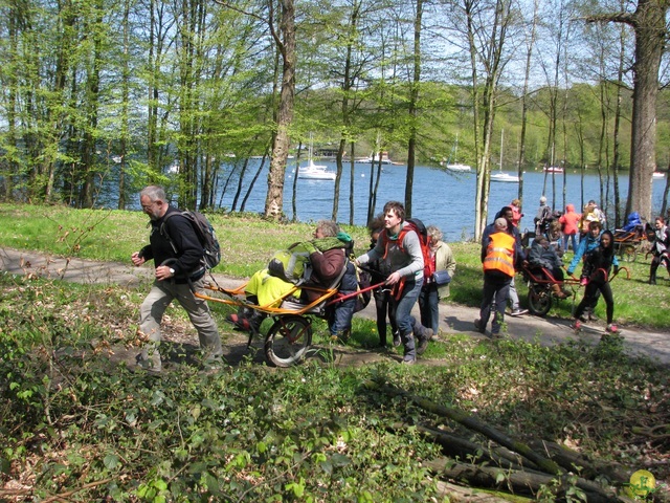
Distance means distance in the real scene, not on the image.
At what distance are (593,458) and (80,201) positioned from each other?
31.2 meters

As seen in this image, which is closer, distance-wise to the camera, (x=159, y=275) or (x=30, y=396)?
(x=30, y=396)

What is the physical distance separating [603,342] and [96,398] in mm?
5690

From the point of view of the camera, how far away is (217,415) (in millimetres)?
4051

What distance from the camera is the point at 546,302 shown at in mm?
10719

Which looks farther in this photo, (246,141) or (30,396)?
(246,141)

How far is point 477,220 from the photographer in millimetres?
24000

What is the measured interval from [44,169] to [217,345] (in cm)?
2501

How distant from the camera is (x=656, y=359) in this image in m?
7.09

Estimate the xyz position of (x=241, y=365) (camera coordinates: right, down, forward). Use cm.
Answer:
(-84, 101, 537)

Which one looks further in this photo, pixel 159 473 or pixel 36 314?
pixel 36 314

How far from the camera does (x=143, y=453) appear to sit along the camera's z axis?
382 cm

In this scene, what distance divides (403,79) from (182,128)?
10.4 m

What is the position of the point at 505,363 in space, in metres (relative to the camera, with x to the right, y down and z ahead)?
(1.91, 1.25, 6.76)

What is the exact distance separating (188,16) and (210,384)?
28.8m

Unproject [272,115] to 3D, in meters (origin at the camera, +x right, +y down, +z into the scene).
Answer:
(-2.85, -6.20, 27.48)

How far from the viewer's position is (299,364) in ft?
21.2

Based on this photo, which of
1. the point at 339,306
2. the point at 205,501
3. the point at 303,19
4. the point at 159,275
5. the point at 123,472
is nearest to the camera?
the point at 205,501

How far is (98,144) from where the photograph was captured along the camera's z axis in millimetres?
29281

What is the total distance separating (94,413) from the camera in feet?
14.0

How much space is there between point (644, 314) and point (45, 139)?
961 inches

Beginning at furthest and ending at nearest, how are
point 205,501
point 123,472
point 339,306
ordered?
1. point 339,306
2. point 123,472
3. point 205,501

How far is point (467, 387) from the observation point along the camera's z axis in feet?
20.9
